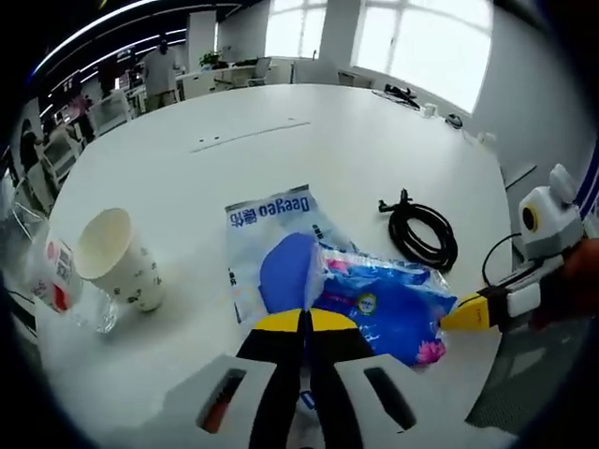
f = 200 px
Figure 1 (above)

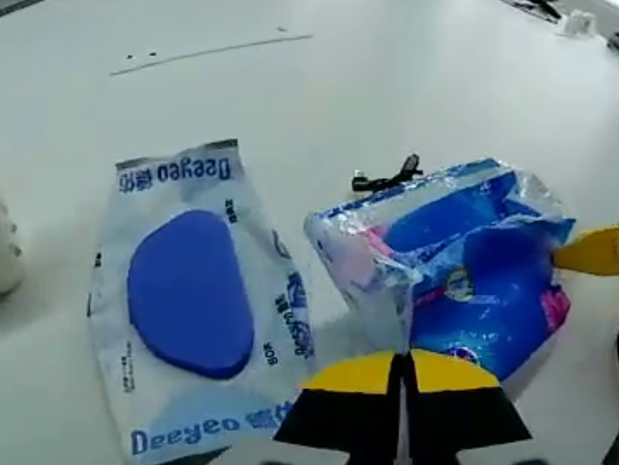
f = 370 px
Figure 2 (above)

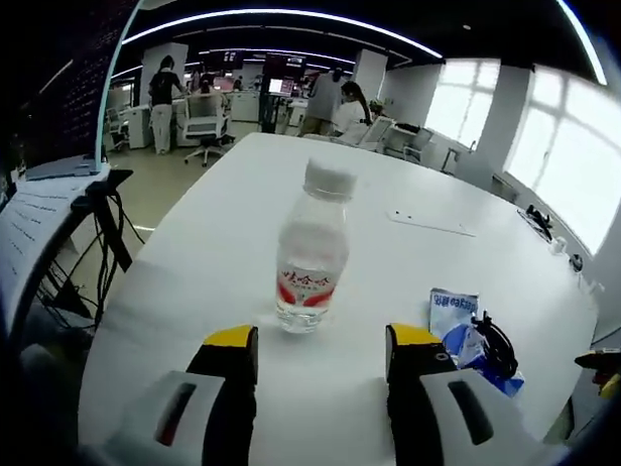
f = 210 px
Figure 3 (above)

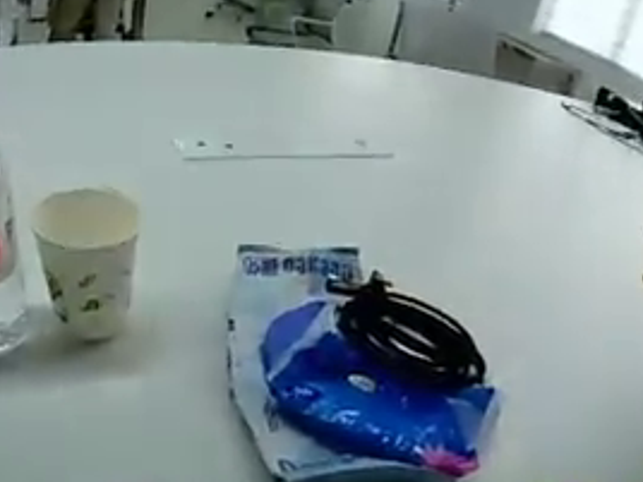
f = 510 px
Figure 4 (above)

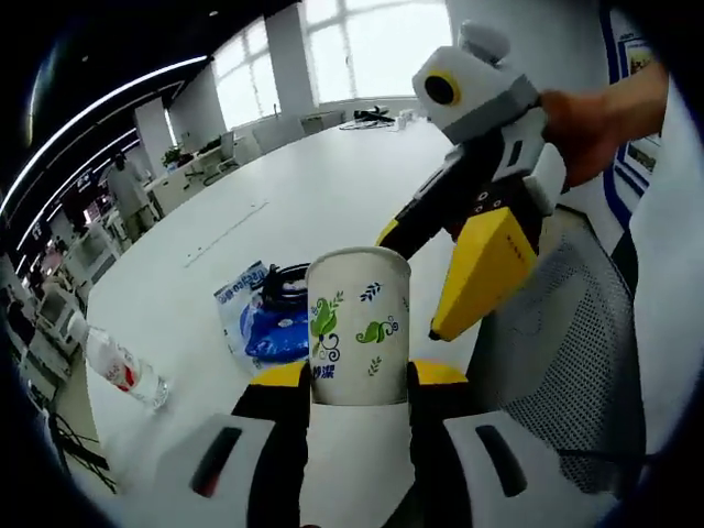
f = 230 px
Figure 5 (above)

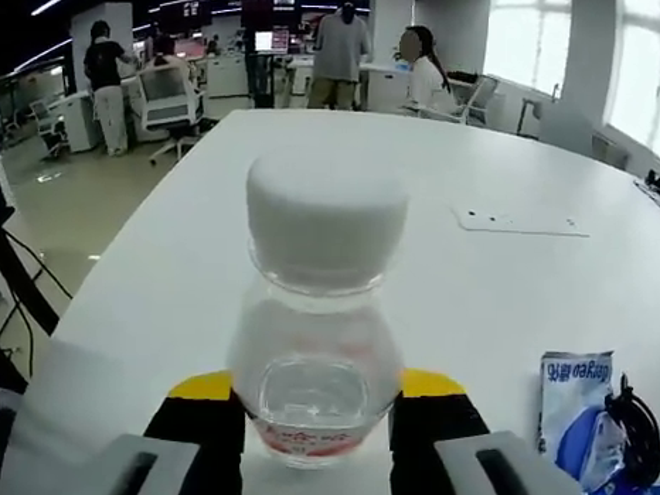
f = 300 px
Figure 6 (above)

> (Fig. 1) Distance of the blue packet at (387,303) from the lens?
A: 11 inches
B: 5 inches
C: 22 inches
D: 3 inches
B
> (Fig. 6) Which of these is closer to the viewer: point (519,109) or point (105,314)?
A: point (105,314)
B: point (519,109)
A
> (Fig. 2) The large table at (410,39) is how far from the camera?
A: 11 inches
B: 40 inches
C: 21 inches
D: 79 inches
C
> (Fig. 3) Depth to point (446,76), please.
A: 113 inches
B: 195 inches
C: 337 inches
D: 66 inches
A
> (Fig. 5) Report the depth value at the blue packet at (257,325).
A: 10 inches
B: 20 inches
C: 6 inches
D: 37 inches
A
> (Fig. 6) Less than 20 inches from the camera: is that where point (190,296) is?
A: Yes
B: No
A
